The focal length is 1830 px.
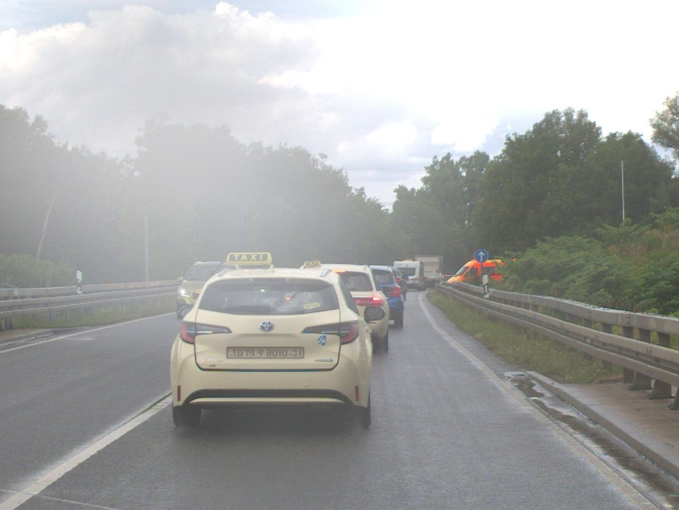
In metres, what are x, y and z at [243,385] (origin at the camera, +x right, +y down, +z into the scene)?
(-0.79, 1.07, 15.17)

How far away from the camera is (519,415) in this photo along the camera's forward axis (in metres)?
18.1

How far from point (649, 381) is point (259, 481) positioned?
815cm

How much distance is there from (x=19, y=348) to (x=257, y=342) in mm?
15480

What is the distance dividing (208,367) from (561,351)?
1364 centimetres

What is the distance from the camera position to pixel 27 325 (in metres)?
37.0

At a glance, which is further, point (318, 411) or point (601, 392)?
point (601, 392)

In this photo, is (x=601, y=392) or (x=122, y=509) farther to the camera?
(x=601, y=392)

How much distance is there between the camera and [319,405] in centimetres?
1520

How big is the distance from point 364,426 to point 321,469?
252 cm

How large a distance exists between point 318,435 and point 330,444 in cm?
34

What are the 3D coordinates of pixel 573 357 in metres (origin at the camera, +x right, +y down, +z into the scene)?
(3.37, 1.47, 26.38)

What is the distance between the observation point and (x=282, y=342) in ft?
49.8

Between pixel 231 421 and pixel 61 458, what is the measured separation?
7.47 ft

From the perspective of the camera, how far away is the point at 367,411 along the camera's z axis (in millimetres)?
15376

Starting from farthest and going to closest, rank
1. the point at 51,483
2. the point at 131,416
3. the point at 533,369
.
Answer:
the point at 533,369 > the point at 131,416 > the point at 51,483

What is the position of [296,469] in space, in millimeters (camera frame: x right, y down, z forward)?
(-313, 1539, 13265)

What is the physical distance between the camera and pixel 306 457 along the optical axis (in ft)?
46.4

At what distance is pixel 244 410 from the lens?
15.2 m

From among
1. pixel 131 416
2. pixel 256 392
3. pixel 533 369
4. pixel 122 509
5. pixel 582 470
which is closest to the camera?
pixel 122 509

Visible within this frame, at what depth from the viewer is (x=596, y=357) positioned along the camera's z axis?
25.7m

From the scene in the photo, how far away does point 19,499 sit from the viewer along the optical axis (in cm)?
1153
